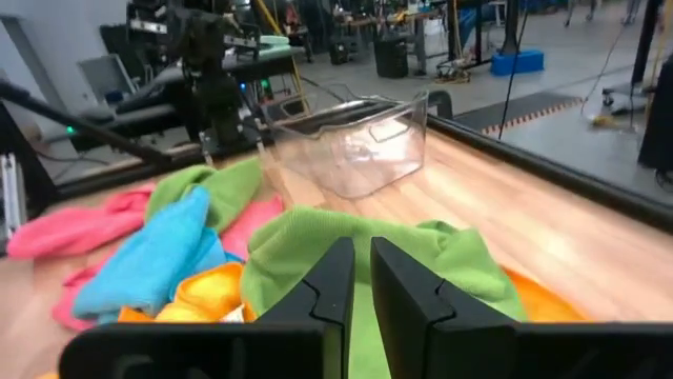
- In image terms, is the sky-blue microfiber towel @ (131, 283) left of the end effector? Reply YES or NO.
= YES
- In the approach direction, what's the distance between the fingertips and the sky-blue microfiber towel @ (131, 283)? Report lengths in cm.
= 15.8
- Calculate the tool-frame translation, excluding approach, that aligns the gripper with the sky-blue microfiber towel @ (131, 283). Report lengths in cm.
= 19.2 left / 12.7 down
